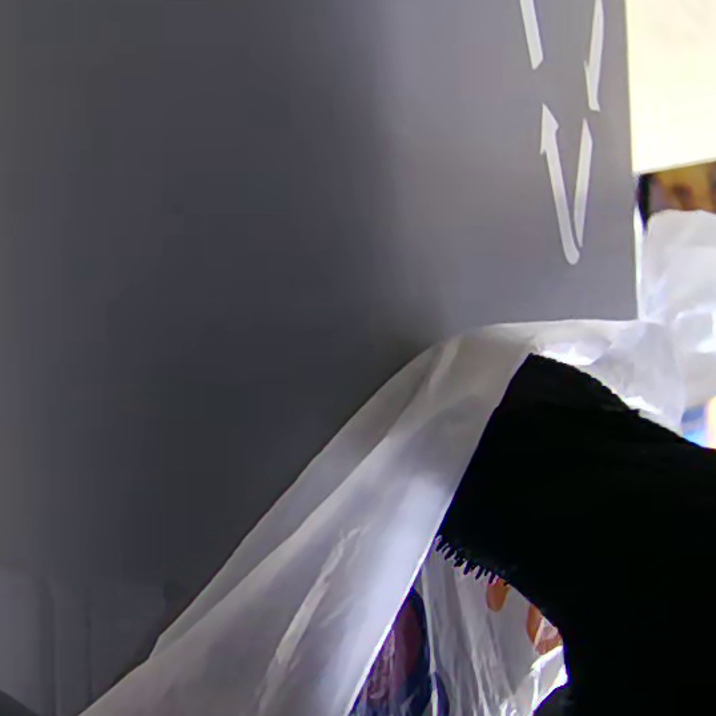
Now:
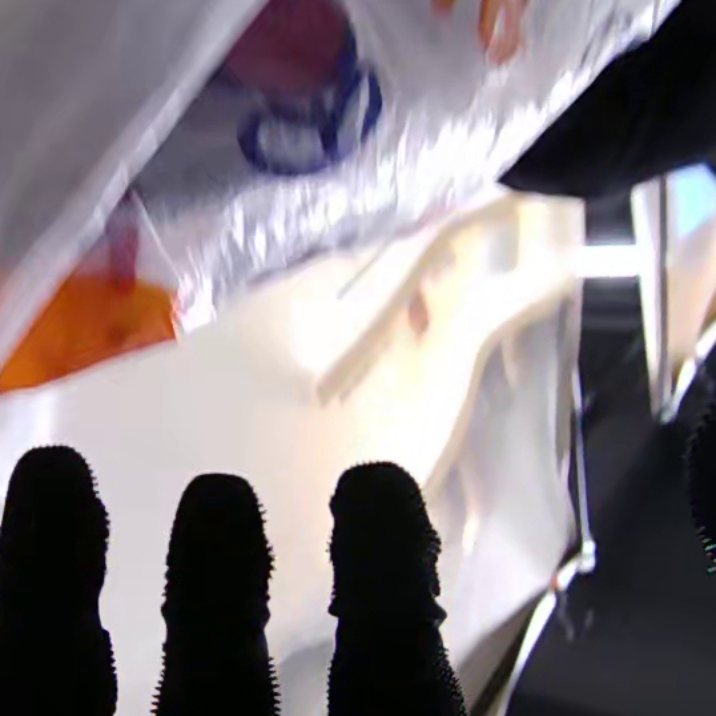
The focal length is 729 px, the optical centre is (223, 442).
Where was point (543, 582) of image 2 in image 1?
out of view
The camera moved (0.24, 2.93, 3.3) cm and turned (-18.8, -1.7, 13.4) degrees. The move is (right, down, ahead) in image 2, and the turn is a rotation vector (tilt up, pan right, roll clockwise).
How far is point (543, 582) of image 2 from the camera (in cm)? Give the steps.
In image 1: out of view, so can't triangulate
Estimated depth: about 108.8 cm
